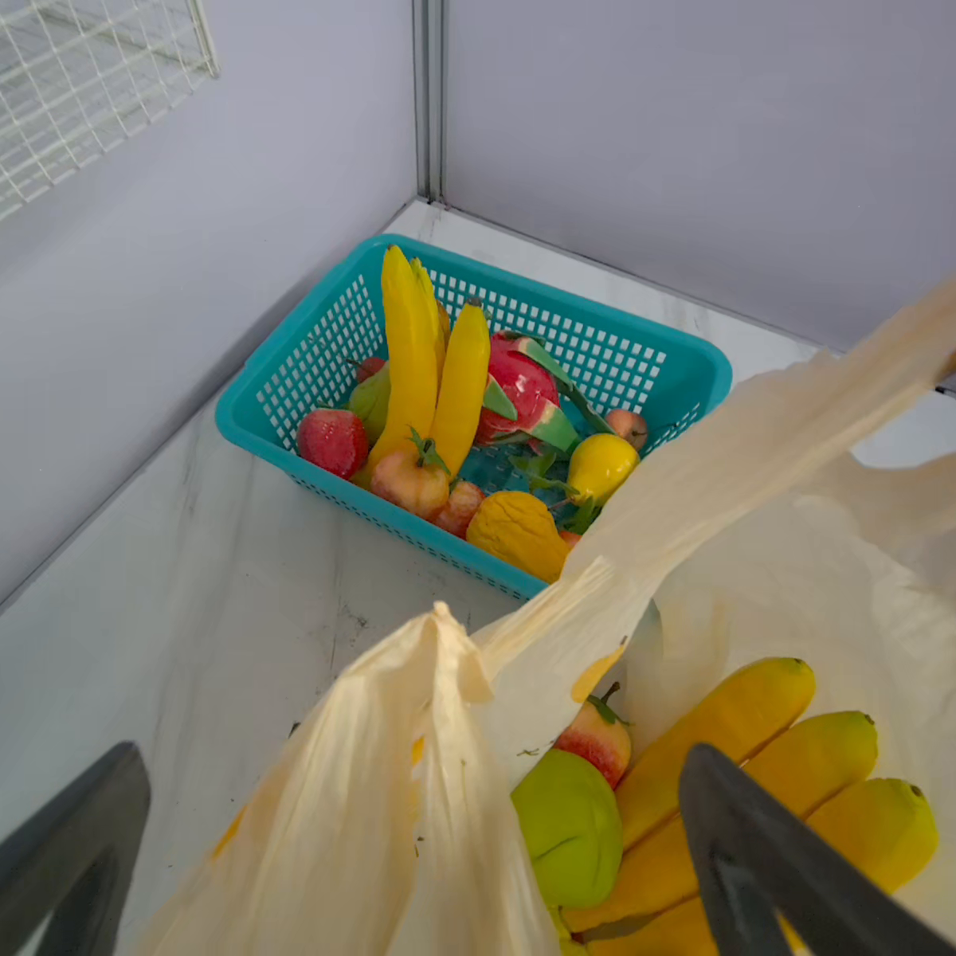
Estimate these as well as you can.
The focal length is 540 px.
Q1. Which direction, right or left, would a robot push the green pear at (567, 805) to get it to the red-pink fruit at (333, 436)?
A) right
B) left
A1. B

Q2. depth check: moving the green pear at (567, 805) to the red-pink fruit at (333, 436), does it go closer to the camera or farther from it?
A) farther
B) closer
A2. A

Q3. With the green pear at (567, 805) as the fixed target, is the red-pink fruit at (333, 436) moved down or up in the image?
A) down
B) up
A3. A

